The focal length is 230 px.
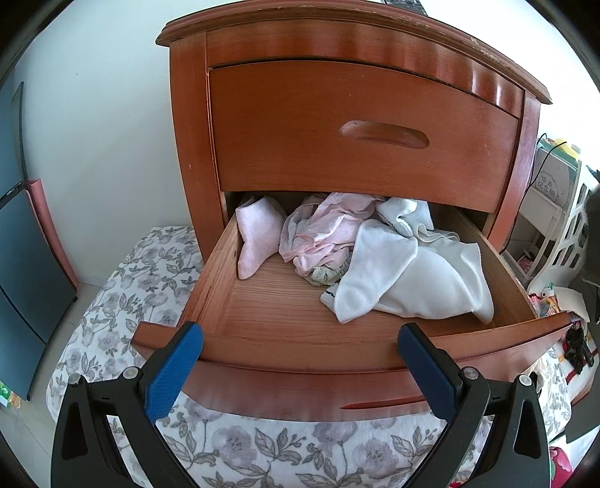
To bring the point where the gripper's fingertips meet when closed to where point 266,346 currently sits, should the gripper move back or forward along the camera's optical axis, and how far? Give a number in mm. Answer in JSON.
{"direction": "back", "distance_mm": 20}

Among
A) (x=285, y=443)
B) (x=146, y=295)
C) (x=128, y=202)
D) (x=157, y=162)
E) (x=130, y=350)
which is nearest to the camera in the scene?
(x=285, y=443)

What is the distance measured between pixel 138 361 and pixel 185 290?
0.21 metres

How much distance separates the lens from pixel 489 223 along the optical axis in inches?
10.14

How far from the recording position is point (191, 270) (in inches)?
21.82

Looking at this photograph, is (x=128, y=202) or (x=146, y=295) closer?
(x=146, y=295)

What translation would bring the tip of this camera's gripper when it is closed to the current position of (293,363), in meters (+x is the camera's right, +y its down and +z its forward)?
(-0.003, 0.017, -0.026)

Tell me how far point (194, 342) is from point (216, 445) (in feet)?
0.97

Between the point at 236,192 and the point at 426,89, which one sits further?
the point at 236,192

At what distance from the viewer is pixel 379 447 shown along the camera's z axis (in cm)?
24.4

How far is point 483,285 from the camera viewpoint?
0.21 metres

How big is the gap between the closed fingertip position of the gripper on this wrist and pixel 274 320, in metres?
0.12

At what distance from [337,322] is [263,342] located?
0.463ft

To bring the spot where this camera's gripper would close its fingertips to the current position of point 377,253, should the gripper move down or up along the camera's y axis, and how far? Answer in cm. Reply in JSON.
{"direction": "up", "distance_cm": 4.0}

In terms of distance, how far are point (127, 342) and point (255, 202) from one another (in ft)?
1.35

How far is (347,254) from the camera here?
27.2 cm

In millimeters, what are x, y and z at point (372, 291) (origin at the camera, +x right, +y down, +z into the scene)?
(75, 34, 225)

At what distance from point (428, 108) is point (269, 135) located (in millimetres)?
177

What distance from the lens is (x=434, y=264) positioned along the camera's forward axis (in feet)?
0.73

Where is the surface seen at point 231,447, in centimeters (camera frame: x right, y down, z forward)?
(-10.0, 28.5, 24.7)

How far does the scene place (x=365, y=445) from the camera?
0.25 meters

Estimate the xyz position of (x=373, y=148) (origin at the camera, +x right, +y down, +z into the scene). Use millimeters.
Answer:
(80, -117, 217)

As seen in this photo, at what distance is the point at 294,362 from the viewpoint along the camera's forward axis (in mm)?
104

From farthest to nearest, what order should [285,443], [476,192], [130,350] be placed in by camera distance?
[130,350], [285,443], [476,192]

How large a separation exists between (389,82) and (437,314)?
248 millimetres

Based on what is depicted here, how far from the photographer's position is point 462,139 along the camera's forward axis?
19.1 cm

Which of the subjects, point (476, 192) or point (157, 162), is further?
point (157, 162)
